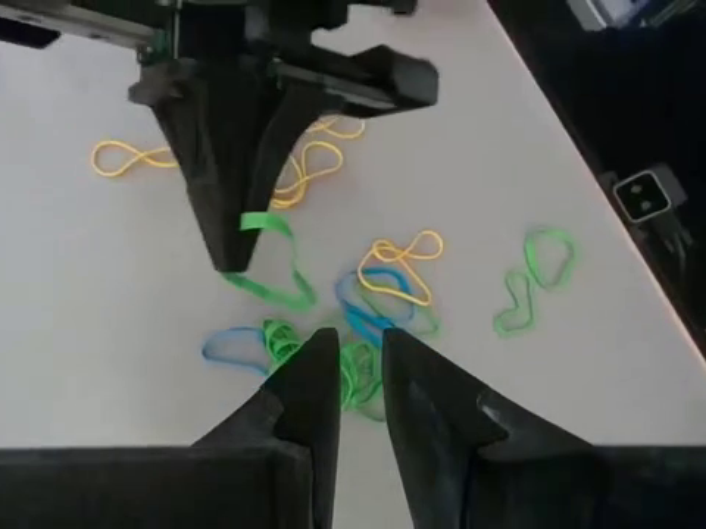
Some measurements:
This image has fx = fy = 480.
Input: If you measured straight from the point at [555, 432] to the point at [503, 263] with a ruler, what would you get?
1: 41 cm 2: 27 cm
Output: 1
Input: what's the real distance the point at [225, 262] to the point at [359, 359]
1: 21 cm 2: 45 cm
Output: 1
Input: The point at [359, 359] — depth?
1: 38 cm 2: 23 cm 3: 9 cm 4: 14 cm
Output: 1
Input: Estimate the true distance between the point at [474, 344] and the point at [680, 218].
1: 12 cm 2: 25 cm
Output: 2
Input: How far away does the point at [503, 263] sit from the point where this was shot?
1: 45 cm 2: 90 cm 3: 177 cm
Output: 1
